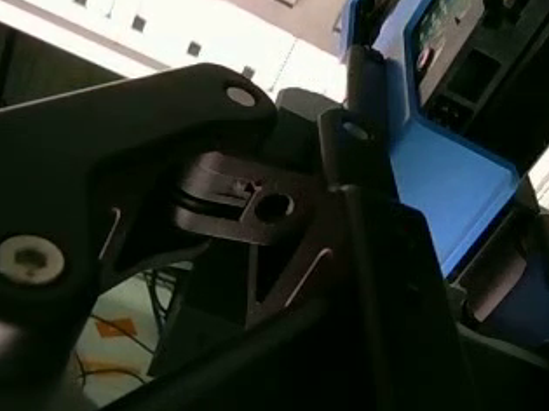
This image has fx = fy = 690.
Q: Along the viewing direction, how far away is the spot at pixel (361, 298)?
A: 83 mm
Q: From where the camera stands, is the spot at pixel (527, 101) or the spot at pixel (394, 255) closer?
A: the spot at pixel (394, 255)
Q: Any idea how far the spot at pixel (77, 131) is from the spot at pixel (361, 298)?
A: 42 mm
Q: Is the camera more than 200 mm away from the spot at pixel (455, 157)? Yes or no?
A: no
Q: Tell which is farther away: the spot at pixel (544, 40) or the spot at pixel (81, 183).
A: the spot at pixel (544, 40)
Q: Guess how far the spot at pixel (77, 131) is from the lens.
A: 93 mm
